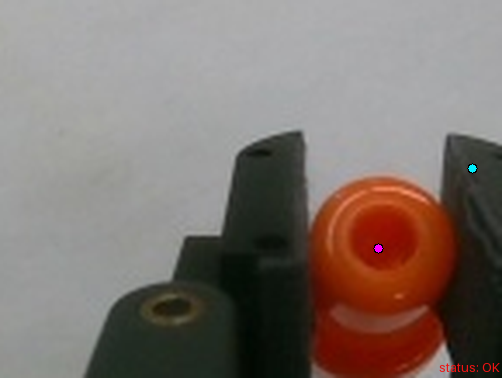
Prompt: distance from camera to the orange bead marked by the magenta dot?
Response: 0.105 meters

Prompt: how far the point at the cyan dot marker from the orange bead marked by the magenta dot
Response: 0.017 meters

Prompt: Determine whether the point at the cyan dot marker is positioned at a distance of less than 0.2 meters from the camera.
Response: yes

